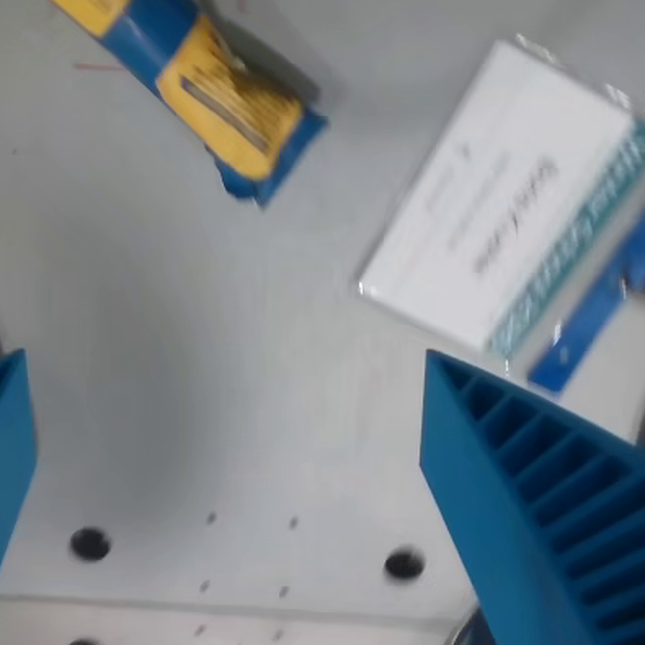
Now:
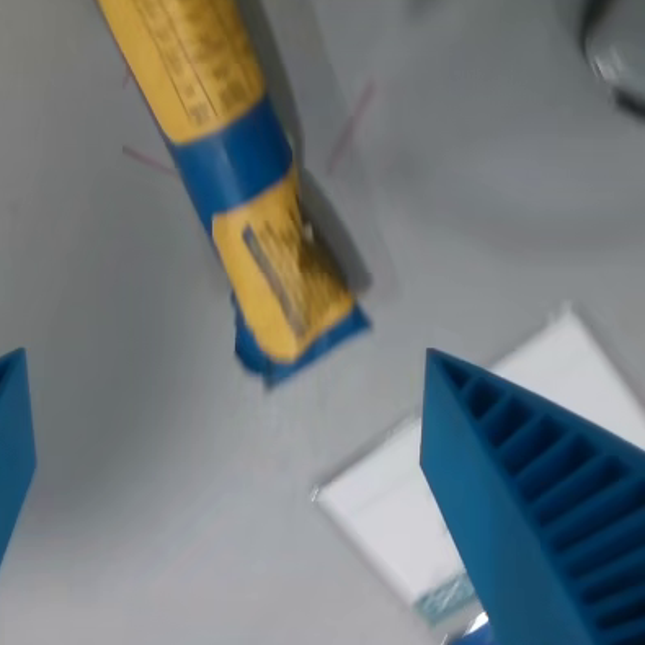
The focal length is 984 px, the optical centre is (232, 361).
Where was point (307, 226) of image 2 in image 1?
[236, 59]
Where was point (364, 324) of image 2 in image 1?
[321, 122]
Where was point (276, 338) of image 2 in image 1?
[248, 161]
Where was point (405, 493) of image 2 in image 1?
[429, 258]
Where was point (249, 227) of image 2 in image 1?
[183, 77]
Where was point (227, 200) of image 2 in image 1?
[157, 62]
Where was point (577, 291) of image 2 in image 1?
[497, 19]
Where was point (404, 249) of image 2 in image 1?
[333, 47]
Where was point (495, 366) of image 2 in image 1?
[455, 114]
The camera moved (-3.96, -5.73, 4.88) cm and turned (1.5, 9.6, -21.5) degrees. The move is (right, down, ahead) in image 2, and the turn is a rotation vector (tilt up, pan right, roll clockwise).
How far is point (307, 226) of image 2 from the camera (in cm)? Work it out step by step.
In image 1: (236, 59)
Lens distortion: small
Without the rotation = (236, 59) rotated by (-1.5, -9.6, 21.5) degrees = (180, 77)
Disparity in y = 77 − 226 = -149 px
Pixels from centre = 77 − 361 = -284 px
Depth = (focal length × move down − pixels from centre × move ahead) ÷ disparity = (984 × (-5.73) − (-284) × 4.88) ÷ (-149) = (-5638.32 − (-1385.92)) ÷ (-149) = -4252.4 ÷ (-149) = 28.5 cm
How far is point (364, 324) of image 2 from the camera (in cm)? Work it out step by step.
In image 1: (321, 122)
Lens distortion: small
Without the rotation = (321, 122) rotated by (-1.5, -9.6, 21.5) degrees = (235, 169)
Disparity in y = 169 − 324 = -155 px
Pixels from centre = 169 − 361 = -192 px
Depth = (focal length × move down − pixels from centre × move ahead) ÷ disparity = (984 × (-5.73) − (-192) × 4.88) ÷ (-155) = (-5638.32 − (-936.96)) ÷ (-155) = -4701.36 ÷ (-155) = 30.3 cm
